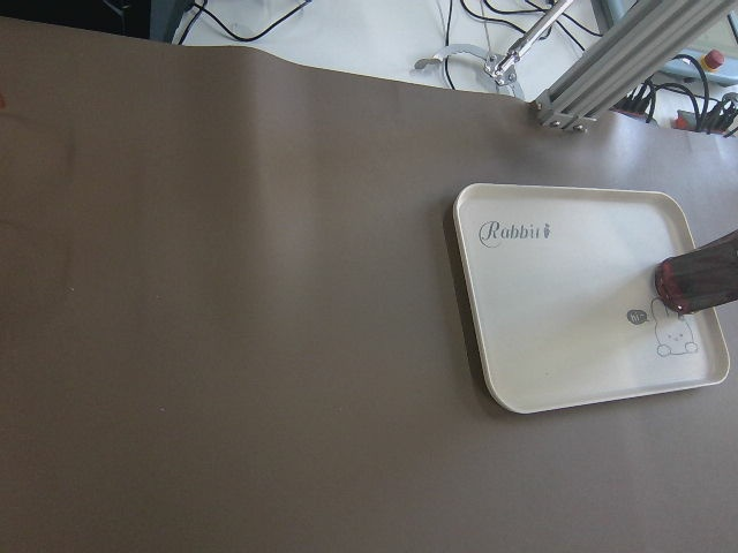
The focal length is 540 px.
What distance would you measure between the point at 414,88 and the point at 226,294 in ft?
0.96

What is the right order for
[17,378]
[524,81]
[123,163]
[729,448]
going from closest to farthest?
[17,378], [123,163], [729,448], [524,81]

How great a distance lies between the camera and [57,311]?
37.4 centimetres

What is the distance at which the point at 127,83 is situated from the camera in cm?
44.4

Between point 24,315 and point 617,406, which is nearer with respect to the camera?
point 24,315

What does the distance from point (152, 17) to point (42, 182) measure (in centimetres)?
20.2

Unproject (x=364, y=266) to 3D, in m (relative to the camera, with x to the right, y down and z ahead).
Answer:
(-0.004, -0.011, 0.468)

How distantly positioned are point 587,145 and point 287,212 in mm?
368

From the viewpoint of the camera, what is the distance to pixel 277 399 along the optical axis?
0.41 meters

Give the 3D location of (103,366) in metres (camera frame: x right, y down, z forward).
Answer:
(-0.185, 0.061, 0.373)

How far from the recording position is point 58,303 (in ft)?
1.23

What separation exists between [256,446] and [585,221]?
0.41 m

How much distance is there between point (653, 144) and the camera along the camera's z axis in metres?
0.66

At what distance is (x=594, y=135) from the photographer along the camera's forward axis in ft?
2.05

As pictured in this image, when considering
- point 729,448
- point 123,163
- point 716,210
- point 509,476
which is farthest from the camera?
point 716,210

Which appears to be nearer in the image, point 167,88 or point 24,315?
point 24,315

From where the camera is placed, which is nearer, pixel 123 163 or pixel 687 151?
pixel 123 163

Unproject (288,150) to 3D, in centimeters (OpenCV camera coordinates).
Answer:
(-7.2, -11.5, 47.8)

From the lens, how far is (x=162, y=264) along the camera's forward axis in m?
0.41

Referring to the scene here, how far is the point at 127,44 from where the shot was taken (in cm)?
45.4

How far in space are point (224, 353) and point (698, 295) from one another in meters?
0.47

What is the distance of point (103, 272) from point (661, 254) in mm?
562

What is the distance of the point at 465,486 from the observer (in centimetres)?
43.8
